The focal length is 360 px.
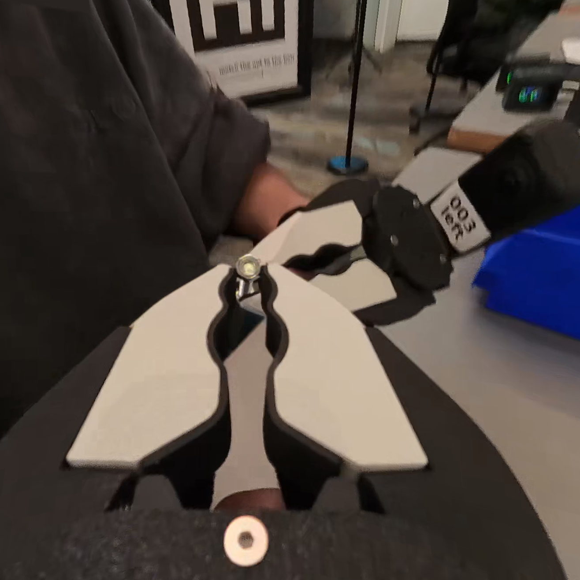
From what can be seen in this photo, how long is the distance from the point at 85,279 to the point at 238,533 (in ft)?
1.050

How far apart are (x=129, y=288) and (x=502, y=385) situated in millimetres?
355

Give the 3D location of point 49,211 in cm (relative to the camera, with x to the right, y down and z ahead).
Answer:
(-20.7, -6.7, 28.3)

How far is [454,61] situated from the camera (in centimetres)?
197.6

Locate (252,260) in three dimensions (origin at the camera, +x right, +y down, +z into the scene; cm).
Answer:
(-1.6, -1.1, 13.7)

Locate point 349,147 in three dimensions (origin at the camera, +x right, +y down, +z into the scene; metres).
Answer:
(0.327, -0.823, 2.134)

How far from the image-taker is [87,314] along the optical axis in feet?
1.026

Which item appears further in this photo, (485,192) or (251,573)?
(485,192)

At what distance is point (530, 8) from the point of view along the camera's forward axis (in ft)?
5.584

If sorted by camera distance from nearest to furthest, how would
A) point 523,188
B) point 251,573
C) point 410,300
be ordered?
point 251,573, point 523,188, point 410,300

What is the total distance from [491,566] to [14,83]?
0.379 meters

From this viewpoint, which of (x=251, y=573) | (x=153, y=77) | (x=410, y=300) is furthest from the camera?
(x=153, y=77)

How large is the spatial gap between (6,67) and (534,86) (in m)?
0.797

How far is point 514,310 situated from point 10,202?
1.520 feet

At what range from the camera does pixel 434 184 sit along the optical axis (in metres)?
0.585

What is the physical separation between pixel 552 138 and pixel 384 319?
11.2 cm

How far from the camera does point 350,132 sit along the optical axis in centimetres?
209.2

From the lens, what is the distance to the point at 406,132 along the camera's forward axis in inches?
101.97

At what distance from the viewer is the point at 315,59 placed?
13.272 ft

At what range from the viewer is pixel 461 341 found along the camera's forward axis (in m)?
0.363

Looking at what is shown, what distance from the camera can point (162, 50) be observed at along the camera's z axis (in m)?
0.361
